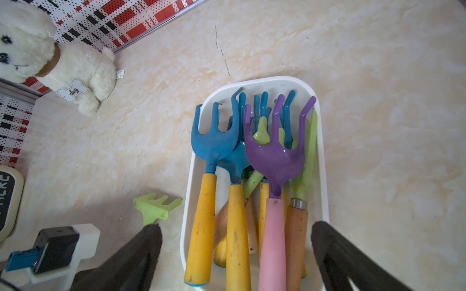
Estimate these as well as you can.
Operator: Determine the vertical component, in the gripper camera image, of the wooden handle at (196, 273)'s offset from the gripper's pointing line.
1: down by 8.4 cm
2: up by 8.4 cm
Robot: 1
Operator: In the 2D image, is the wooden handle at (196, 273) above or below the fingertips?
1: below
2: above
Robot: 1
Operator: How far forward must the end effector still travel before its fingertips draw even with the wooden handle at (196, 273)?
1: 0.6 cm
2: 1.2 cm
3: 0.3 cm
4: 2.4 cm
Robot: 4
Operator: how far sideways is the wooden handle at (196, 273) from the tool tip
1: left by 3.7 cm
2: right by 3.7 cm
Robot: 1
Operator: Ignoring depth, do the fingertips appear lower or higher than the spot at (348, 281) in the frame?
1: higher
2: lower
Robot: 1
